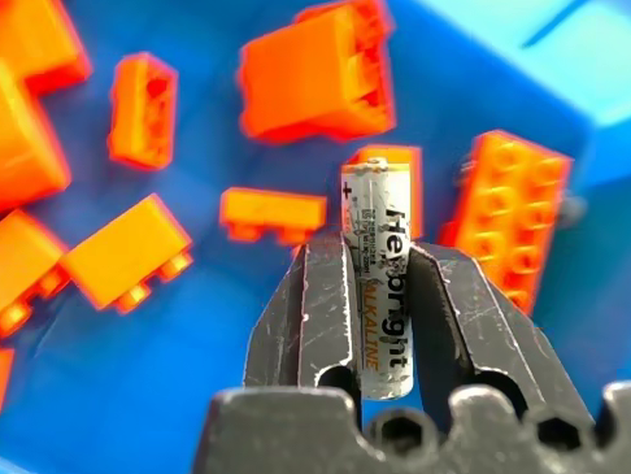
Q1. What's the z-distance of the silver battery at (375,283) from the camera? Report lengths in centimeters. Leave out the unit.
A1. 10

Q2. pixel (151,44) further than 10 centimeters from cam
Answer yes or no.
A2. yes

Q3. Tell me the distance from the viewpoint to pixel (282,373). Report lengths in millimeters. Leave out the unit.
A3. 63

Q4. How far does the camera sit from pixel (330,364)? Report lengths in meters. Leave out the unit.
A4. 0.06

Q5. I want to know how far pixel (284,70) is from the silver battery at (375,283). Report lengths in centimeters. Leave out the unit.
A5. 9

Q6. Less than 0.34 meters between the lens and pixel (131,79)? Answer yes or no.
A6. yes

